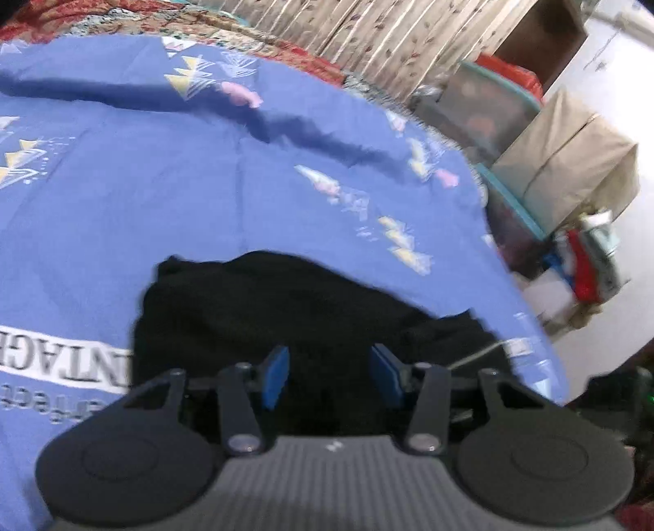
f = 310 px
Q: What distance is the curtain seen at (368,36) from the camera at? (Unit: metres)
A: 1.029 m
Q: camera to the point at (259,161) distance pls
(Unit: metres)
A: 0.450 m
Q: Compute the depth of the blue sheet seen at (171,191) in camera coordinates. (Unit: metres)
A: 0.303 m
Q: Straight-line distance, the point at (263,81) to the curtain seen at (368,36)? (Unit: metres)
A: 0.934 m
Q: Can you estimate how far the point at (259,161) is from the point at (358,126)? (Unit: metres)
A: 0.287 m
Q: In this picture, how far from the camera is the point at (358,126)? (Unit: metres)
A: 0.618 m
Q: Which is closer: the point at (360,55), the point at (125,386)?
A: the point at (125,386)
